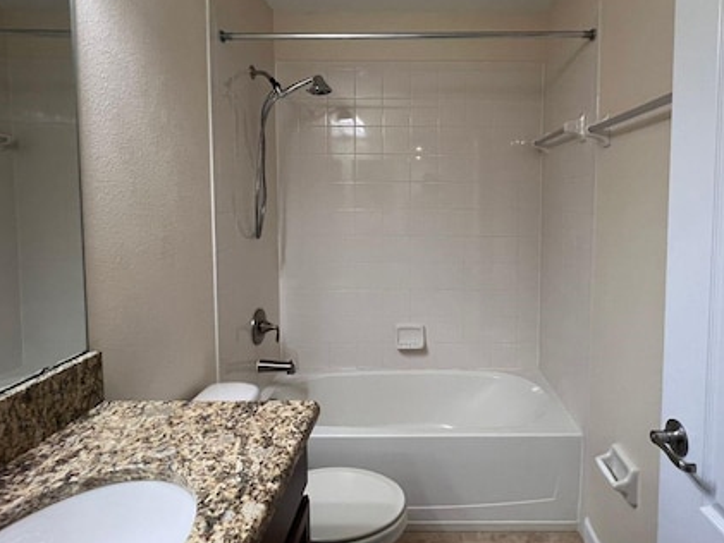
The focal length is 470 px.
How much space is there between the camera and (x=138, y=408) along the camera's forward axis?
3.80 ft

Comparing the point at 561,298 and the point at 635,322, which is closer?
the point at 635,322

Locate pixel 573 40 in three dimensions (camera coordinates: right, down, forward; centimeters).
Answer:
(94, -102, 188)

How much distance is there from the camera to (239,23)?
80.5 inches

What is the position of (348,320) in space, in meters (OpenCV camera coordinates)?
(-0.05, 0.26, 2.72)

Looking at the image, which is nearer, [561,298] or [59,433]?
[59,433]

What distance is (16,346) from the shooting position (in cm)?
102

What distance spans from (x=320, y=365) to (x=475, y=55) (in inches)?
76.0

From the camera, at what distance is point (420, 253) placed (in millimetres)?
2612

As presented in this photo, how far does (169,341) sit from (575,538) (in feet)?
5.78

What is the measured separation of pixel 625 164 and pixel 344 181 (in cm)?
153

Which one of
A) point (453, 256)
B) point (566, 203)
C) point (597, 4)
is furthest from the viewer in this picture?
point (453, 256)

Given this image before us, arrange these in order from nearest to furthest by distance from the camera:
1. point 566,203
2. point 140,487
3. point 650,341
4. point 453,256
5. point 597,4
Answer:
point 140,487 → point 650,341 → point 597,4 → point 566,203 → point 453,256

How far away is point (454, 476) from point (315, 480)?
630 millimetres

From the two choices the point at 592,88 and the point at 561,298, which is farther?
the point at 561,298

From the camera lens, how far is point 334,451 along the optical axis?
2.05 m

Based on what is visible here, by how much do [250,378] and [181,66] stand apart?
133 centimetres

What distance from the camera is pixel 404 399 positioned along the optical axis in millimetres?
2657

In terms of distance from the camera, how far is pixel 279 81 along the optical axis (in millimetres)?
2578

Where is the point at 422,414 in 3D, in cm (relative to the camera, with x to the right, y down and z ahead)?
(35, 78, 265)

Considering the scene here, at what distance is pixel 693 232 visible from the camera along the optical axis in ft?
2.39

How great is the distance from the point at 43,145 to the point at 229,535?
0.85 m

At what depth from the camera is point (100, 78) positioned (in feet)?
3.86
